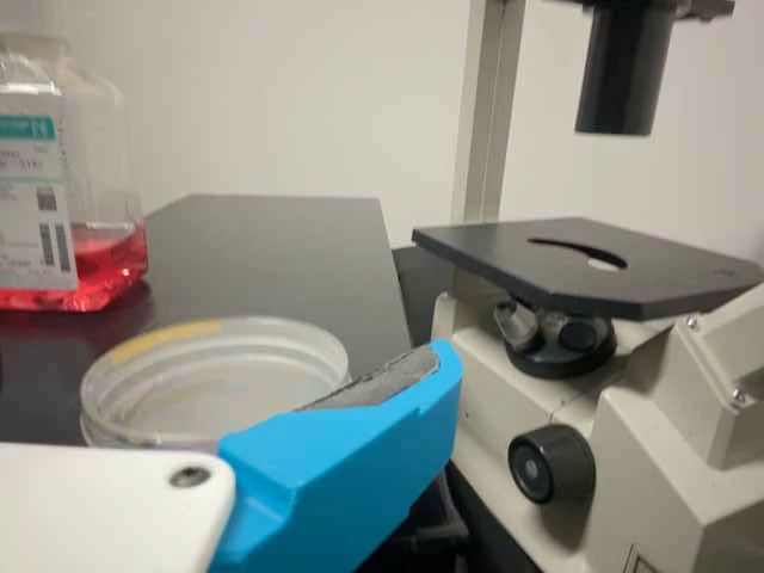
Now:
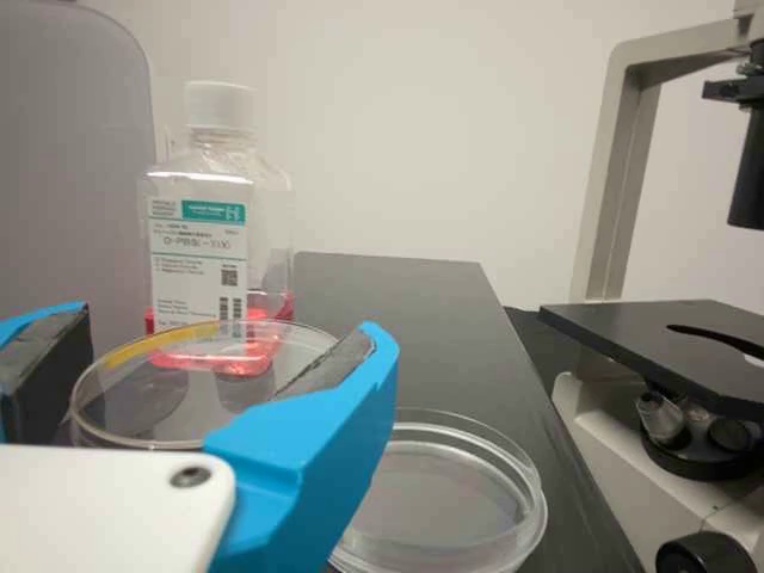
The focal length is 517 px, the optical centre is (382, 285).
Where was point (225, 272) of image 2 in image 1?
[41, 197]
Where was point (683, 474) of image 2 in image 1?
[539, 376]
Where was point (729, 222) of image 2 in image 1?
[577, 131]
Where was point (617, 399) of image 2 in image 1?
[491, 315]
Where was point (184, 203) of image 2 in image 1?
out of view
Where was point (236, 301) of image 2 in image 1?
[59, 229]
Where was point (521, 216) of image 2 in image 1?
[430, 154]
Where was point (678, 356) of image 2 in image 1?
[526, 263]
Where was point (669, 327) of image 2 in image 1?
[529, 241]
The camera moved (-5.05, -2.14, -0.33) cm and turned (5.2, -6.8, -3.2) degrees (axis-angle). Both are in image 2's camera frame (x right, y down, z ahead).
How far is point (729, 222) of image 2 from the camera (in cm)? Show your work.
In image 1: (577, 131)
Lens distortion: small
Without the rotation = (577, 131) rotated by (-5.2, 6.8, 3.2) degrees = (653, 187)
Shift in x = 653 - 729 = -76 px
Pixels from centre = 653 - 382 = 271 px
Depth = (focal length * move right - pixels from centre * move ahead) / shift = (517 * (-5.05) - 271 * (-0.33)) / (-76) = (-2610.85 - (-89.43)) / (-76) = -2521.42 / (-76) = 33.2 cm
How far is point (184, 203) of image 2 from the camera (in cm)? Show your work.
In image 1: out of view, so can't triangulate
Depth by eye: about 28.7 cm
